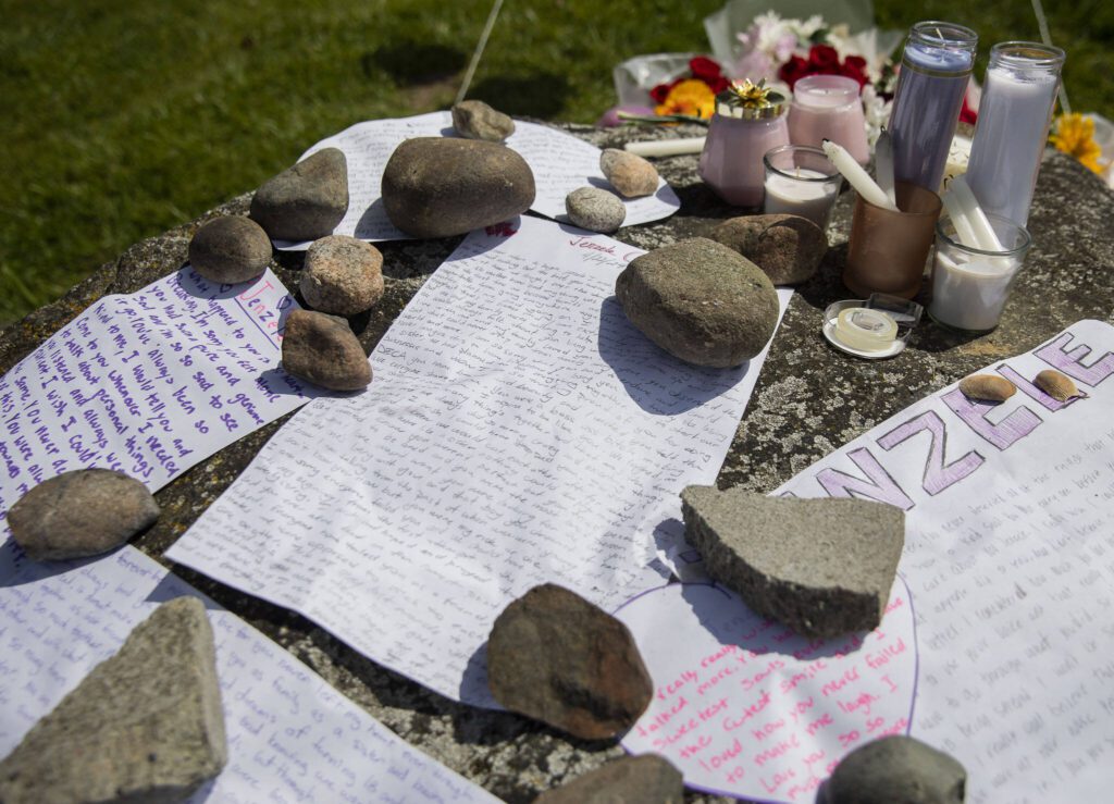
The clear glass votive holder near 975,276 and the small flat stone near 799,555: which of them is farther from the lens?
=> The clear glass votive holder is farther.
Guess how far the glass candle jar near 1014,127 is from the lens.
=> Maybe 74.9 centimetres.
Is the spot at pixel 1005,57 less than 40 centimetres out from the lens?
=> No
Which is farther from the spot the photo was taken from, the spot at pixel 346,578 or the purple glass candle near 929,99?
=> The more distant is the purple glass candle near 929,99.
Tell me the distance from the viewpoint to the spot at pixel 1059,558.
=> Roughly 65.1 centimetres from the viewpoint.
